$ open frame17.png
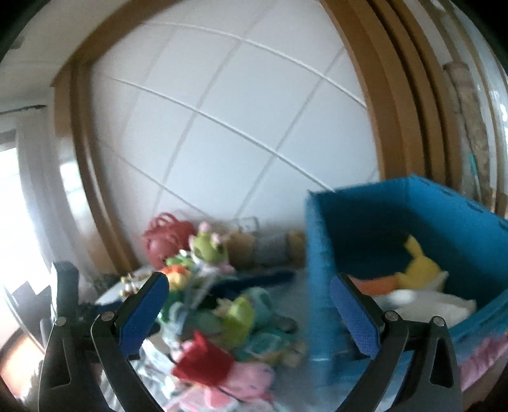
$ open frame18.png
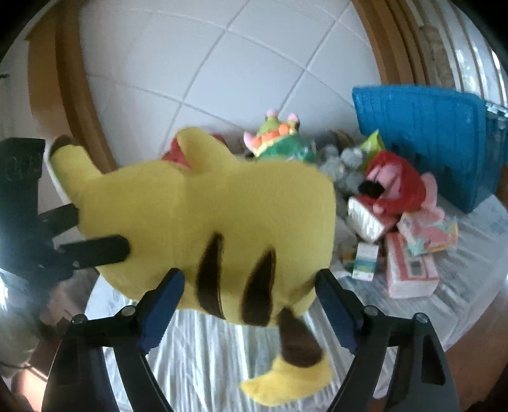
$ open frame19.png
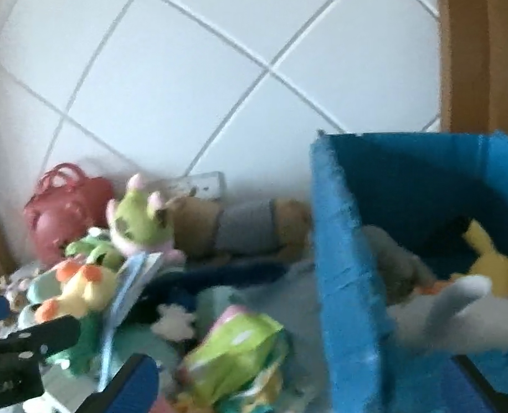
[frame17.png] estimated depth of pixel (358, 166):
743mm
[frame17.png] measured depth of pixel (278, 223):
906mm
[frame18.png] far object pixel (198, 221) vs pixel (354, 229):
Pixel (354, 229)
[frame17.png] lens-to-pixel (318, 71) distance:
633mm
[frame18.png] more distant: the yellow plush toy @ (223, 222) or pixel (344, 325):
The yellow plush toy @ (223, 222)
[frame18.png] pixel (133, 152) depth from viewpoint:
832mm
